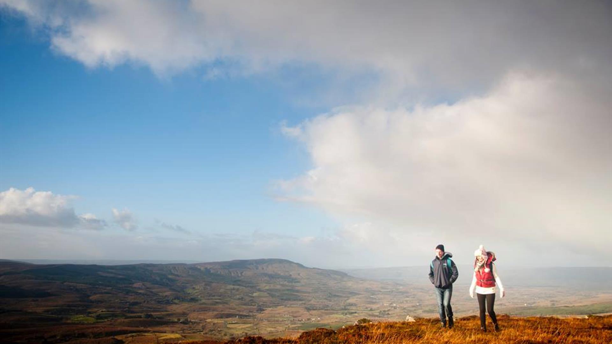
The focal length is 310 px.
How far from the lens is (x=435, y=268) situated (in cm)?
1334

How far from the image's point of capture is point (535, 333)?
37.8 ft

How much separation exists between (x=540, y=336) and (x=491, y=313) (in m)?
1.52

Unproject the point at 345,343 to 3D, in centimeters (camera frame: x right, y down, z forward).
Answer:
(145, 626, 1123)

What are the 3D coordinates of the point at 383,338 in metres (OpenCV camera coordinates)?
(2.89, 6.22, 11.52)

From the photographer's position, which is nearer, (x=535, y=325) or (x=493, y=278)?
(x=493, y=278)

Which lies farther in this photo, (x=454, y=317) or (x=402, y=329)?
(x=454, y=317)

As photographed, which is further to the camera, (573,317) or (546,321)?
(573,317)

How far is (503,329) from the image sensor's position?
41.3 ft

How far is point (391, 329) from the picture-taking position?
13852 mm

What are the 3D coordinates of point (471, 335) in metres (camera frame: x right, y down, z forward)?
(5.82, 5.78, 10.84)

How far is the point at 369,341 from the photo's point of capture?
1087 cm

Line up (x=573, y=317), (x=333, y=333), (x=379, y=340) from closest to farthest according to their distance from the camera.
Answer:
(x=379, y=340) < (x=333, y=333) < (x=573, y=317)

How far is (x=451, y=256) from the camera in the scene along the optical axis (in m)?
13.3

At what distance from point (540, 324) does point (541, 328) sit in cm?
241

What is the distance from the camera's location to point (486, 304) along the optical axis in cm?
1175

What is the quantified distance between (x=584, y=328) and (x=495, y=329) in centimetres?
514

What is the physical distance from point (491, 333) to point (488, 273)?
2380 millimetres

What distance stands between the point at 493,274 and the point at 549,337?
2638 mm

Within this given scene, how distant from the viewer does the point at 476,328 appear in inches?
515

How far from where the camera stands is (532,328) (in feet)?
42.8

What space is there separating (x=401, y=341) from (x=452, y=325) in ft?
16.2

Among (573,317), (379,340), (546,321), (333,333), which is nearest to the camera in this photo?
(379,340)
